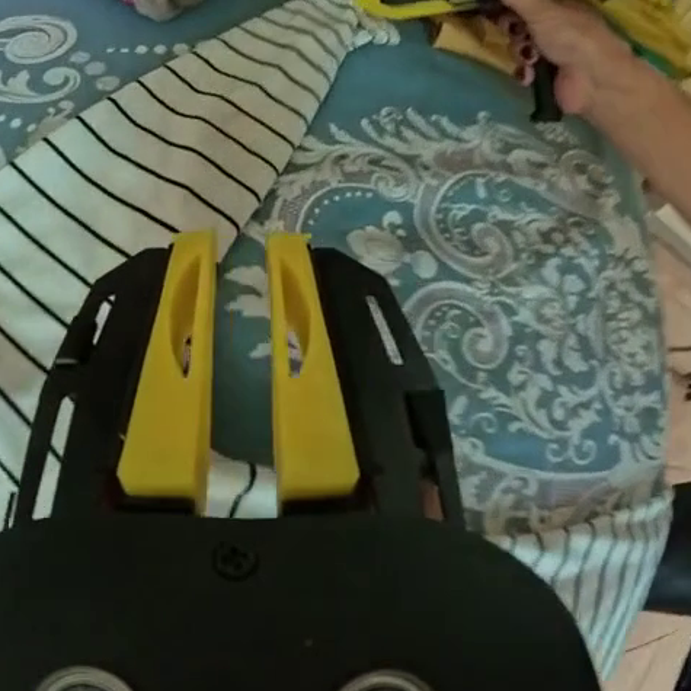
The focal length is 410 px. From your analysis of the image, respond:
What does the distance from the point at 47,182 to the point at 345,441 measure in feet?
0.815

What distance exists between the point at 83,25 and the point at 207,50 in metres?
0.119

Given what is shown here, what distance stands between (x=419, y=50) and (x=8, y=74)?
402 millimetres

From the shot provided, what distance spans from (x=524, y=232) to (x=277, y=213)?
213mm

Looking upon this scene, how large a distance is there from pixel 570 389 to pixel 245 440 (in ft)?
0.812

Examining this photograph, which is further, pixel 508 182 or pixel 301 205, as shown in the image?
pixel 508 182

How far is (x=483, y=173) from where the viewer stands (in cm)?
33.2

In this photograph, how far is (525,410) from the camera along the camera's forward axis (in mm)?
286

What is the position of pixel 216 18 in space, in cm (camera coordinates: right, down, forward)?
(-10.3, -29.4, 27.8)

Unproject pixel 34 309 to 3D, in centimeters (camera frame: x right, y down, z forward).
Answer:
(-16.9, -1.3, 18.2)

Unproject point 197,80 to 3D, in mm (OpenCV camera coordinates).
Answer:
(-106, -200, 252)

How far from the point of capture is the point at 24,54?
20.0 centimetres

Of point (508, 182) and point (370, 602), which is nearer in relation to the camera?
point (370, 602)

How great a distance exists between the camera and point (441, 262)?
0.946ft

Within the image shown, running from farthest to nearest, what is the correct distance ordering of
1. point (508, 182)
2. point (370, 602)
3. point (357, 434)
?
point (508, 182), point (357, 434), point (370, 602)

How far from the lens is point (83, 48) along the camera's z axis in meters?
0.222

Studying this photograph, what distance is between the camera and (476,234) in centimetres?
30.9

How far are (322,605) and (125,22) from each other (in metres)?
0.405

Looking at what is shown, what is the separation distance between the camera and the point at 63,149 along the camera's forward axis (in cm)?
20.3

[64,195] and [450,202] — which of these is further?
[450,202]

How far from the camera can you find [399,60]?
34.4 cm

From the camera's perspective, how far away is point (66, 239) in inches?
7.70

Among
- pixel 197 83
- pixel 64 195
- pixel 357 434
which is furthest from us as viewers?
pixel 197 83
